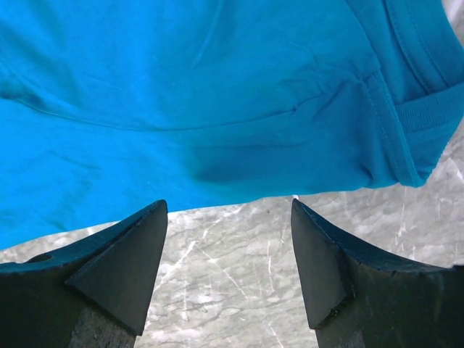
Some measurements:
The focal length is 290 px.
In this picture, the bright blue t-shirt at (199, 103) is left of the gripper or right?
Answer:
Left.
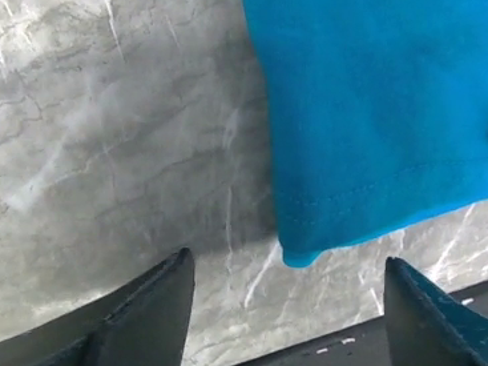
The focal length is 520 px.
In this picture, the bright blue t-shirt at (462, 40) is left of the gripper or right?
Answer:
Right.
